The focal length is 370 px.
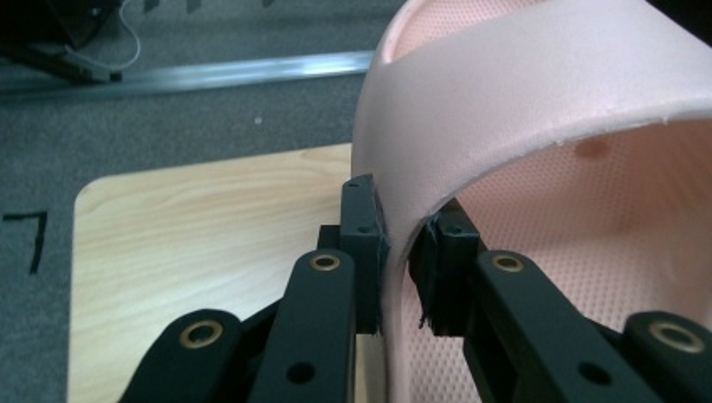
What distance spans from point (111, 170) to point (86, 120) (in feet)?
0.633

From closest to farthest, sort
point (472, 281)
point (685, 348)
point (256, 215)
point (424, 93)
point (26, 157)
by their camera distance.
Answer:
point (685, 348)
point (472, 281)
point (424, 93)
point (256, 215)
point (26, 157)

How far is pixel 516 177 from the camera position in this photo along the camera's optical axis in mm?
181

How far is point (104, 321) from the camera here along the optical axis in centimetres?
29.2

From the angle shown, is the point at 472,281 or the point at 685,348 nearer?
the point at 685,348

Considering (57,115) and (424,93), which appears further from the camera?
(57,115)

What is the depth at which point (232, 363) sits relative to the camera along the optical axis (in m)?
0.056

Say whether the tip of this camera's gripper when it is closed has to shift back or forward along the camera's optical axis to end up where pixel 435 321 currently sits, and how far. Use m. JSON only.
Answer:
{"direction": "back", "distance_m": 0.026}

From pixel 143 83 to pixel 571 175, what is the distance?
1.257m

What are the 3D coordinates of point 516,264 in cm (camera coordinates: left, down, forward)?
(-3.3, 1.3, 7.6)

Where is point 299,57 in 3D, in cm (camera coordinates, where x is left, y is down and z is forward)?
(18.9, -48.2, 122.0)

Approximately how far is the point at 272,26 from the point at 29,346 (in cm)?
114.8

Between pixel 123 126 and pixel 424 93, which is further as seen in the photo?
pixel 123 126

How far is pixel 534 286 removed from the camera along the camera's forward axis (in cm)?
6.8

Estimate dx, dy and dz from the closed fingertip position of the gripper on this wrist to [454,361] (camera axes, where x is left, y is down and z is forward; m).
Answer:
(-0.024, 0.053, 0.012)

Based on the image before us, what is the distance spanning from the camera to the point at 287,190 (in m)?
0.356

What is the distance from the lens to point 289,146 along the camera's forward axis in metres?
1.112

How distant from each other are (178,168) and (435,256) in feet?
1.085

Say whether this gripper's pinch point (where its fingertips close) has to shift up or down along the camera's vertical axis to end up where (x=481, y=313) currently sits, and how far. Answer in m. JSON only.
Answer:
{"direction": "down", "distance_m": 0.021}

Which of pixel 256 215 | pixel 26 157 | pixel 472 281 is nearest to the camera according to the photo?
pixel 472 281

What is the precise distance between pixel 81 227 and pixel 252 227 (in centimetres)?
14.6

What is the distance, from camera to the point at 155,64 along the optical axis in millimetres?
1152

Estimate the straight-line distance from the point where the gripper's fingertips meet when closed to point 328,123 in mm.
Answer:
1088

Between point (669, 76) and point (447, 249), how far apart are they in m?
0.059

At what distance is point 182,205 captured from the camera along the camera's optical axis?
13.23 inches

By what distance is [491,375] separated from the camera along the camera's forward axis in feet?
0.230

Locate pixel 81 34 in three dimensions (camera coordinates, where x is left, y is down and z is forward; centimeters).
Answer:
(84.5, -51.5, 111.2)
